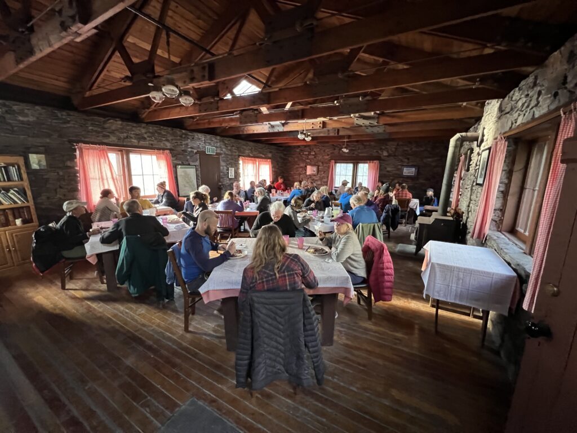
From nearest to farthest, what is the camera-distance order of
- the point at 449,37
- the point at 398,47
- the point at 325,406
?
the point at 325,406
the point at 449,37
the point at 398,47

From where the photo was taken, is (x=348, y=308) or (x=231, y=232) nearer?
(x=348, y=308)

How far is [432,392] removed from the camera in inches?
68.9

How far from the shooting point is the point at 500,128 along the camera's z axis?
9.90 ft

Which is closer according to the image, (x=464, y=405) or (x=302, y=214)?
(x=464, y=405)

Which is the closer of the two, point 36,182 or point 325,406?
point 325,406

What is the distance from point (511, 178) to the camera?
2.69 metres

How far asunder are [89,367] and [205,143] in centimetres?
647

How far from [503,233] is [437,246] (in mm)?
885

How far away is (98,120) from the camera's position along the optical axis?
478 cm

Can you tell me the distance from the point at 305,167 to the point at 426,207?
5.51 meters

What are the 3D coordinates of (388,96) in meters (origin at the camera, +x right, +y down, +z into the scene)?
(1.67, -2.01, 3.92)

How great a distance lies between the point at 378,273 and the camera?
2.38 metres

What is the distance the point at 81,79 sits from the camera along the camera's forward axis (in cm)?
416

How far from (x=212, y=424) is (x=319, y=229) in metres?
1.92

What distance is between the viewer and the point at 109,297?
2.95 m

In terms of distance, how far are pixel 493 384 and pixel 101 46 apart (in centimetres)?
639

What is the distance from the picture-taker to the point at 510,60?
7.54 ft

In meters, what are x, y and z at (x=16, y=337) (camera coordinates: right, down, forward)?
(-2.60, 1.15, 2.24)

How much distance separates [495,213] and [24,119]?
710 centimetres

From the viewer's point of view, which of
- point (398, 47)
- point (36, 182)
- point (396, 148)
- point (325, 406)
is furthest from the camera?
point (396, 148)

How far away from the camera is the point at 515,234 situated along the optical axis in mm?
2668

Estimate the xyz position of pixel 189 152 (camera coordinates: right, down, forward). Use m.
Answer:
(-2.90, -1.86, 6.83)
